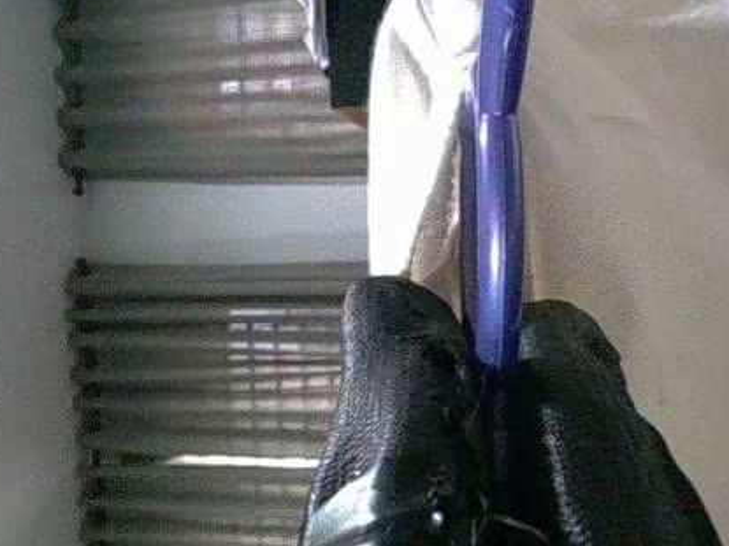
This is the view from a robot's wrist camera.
Query: Next, the distance between the spot at pixel (x=505, y=160) and the spot at pixel (x=515, y=179). (in cm) Return JSON.
Result: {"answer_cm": 0.3}
Query: How far does the spot at pixel (x=476, y=325) lie from the point of view of this shot? (in cm) Return JSON.
Result: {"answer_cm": 8.2}
Query: Pick the nearer of the spot at pixel (x=338, y=480) and the spot at pixel (x=515, y=179). Return JSON.
Result: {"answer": "spot at pixel (x=338, y=480)"}
Query: What's the camera depth reading for the spot at pixel (x=355, y=292)? (in cm) Return JSON.
Result: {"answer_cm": 8.8}
Query: Give an estimate of the distance between the spot at pixel (x=476, y=325) and the spot at pixel (x=355, y=292). (in cm) Return JSON.
Result: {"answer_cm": 1.6}
